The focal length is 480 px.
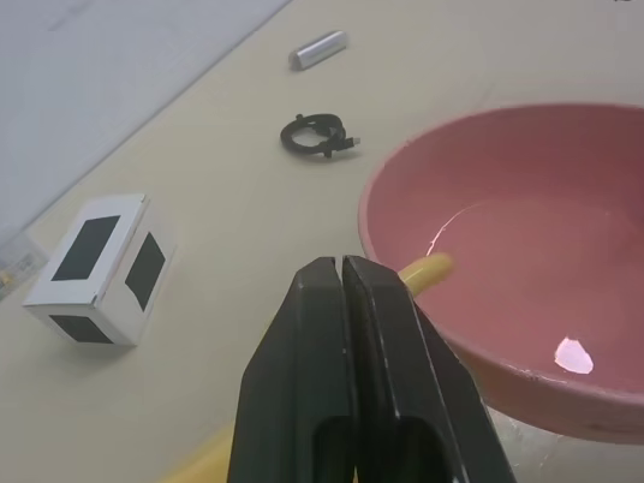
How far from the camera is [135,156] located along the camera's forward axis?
610mm

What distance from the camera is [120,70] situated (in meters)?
0.606

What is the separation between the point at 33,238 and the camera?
1.790 ft

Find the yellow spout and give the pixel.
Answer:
[428,272]

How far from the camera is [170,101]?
68.1 centimetres

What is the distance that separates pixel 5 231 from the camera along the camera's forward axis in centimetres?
54.7

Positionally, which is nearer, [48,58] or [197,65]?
[48,58]

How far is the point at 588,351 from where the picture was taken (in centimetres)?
18.0

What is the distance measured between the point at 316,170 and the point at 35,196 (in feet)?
1.169

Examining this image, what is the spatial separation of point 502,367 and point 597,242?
4.79 inches

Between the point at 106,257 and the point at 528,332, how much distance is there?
313mm

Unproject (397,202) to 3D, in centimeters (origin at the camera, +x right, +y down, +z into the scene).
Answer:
(3.3, -1.7, 21.0)

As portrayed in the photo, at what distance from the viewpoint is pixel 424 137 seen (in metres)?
0.223

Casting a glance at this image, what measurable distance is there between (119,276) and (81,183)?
0.965ft

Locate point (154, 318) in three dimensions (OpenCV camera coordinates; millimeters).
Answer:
(-148, 68, 412)

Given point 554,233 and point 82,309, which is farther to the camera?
point 82,309

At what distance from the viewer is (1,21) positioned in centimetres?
48.6
